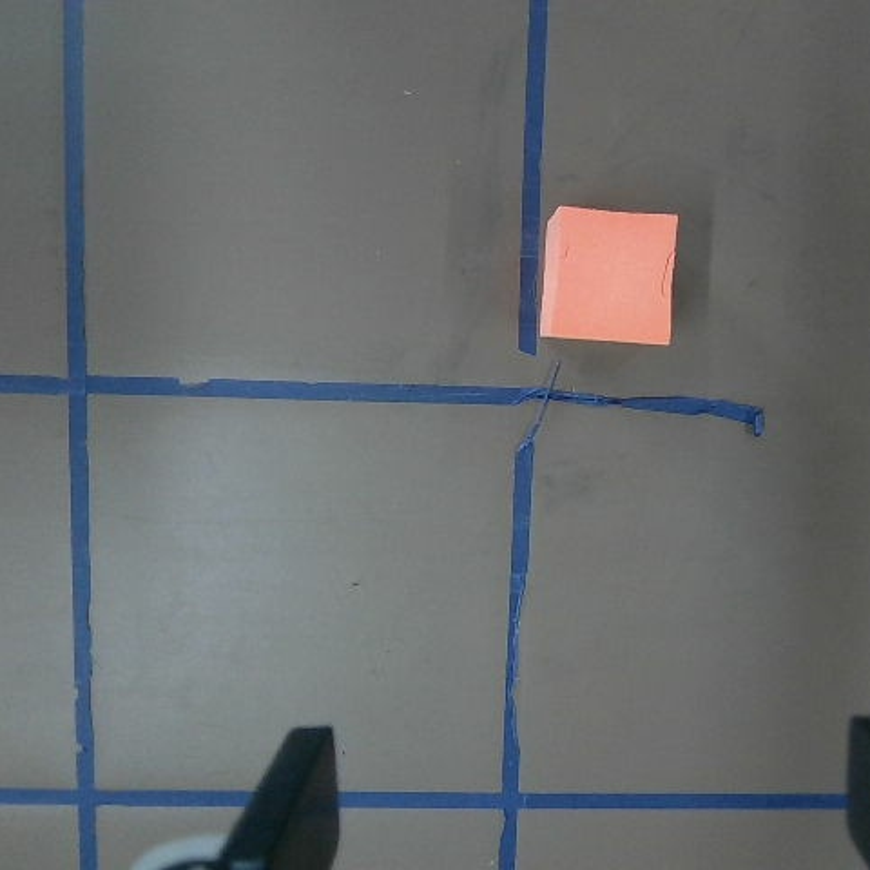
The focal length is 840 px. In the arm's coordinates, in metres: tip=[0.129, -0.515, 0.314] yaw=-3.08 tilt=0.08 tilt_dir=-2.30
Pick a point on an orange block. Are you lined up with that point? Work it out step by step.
Orange block: pixel (606, 290)
Spot straight below the gripper: (519, 514)
Offset right in the image ≈ 0.043 m
Offset up in the image ≈ 0.116 m
Image right, in the arm's axes = (cos(yaw), sin(yaw)) = (cos(-3.08), sin(-3.08)) = (-0.998, -0.062)
Image up, in the arm's axes = (-sin(yaw), cos(yaw)) = (0.062, -0.998)
Move = offset right × image right + offset up × image up = 0.043 × (-0.998, -0.062) + 0.116 × (0.062, -0.998) = (-0.036, -0.118) m
Target = tip + move = (0.129, -0.515) + (-0.036, -0.118) = (0.093, -0.633) m
Distance to move = √((-0.036)² + (-0.118)²) = 0.123 m
Lined up (within 0.02 m)? 0.123 ≥ 0.02, so no
